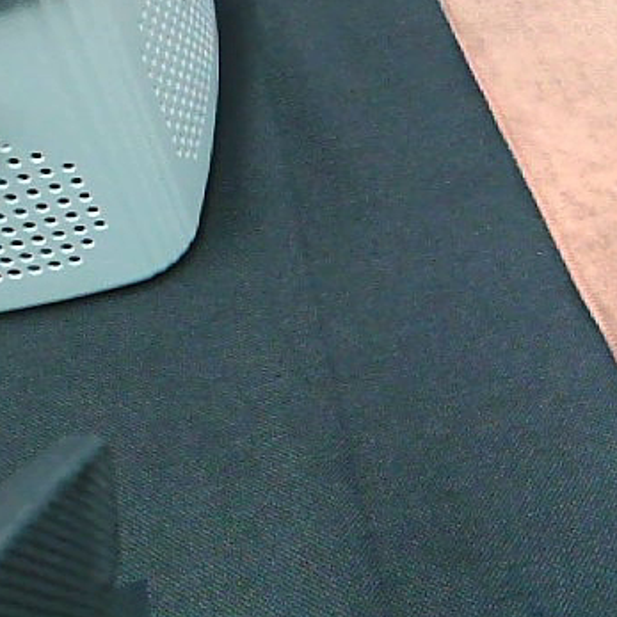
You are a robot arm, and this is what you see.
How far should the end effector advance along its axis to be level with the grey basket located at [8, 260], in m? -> Ignoring sideways offset, the grey basket located at [8, 260] is ahead of the fingertips along the approach axis by 0.306 m.
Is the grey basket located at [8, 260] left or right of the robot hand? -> To reach the grey basket located at [8, 260], the hand has to go left.
